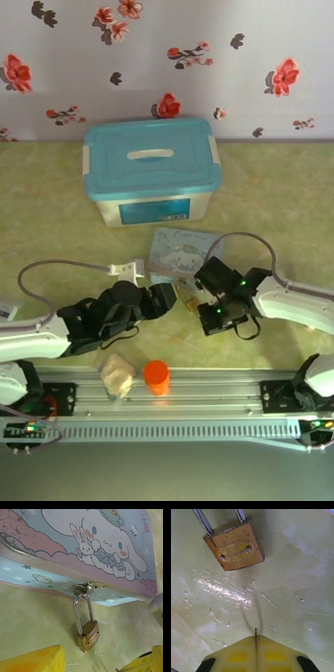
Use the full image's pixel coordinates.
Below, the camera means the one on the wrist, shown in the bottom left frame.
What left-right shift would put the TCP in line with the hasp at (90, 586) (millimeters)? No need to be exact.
Left: 16 mm.
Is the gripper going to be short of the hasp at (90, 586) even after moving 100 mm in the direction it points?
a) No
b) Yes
a
